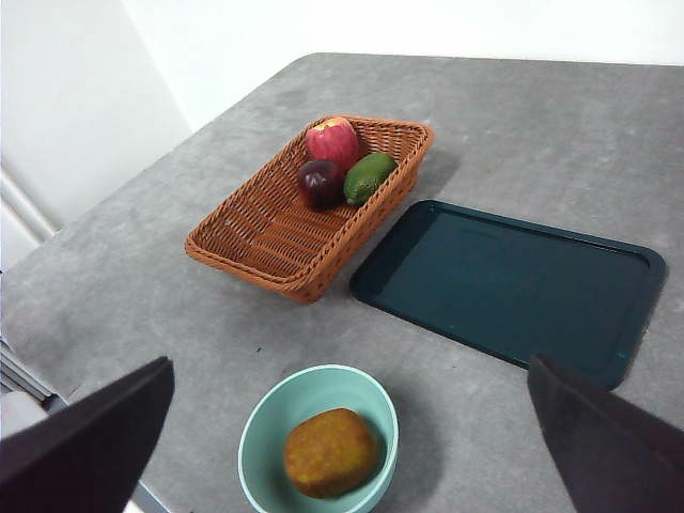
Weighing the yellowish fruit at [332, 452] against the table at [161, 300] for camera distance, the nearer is the yellowish fruit.
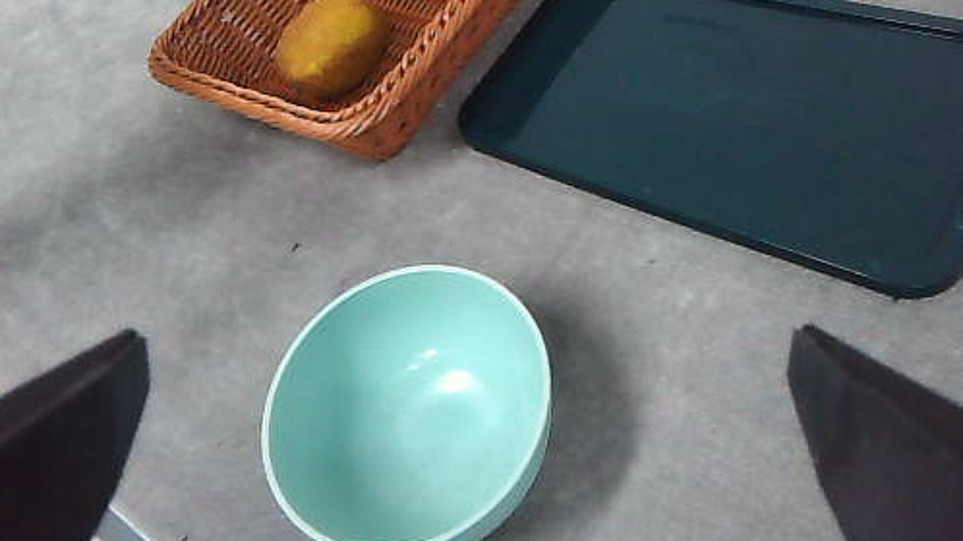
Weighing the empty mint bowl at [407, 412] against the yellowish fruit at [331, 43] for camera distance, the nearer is the empty mint bowl.
